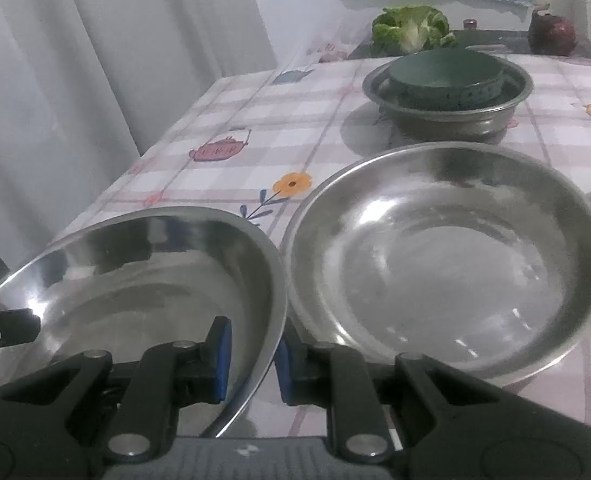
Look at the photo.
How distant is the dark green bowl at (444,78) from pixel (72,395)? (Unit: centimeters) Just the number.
37.1
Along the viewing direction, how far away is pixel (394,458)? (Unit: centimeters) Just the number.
5.6
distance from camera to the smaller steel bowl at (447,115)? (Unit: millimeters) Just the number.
301
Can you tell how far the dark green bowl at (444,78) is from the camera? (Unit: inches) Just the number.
13.2
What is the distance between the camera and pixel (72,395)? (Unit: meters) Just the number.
0.065
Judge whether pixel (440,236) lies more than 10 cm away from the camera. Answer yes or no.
Yes.
